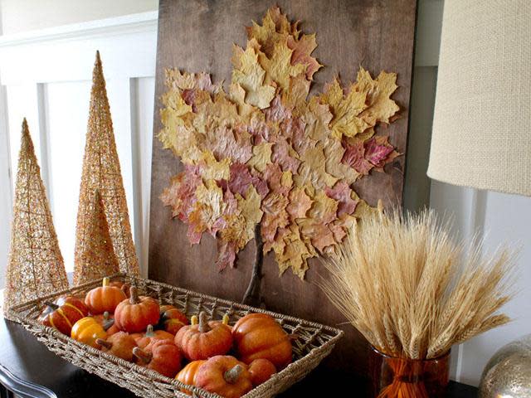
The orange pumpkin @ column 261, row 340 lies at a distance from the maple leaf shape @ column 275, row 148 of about 31.8 centimeters.
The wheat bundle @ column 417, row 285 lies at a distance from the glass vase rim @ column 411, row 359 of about 9.4 centimeters.
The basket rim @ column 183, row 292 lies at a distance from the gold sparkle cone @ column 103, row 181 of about 26.1 centimeters.
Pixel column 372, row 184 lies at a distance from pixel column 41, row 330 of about 55.6 centimeters.
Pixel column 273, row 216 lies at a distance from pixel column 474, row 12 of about 59.4 centimeters.
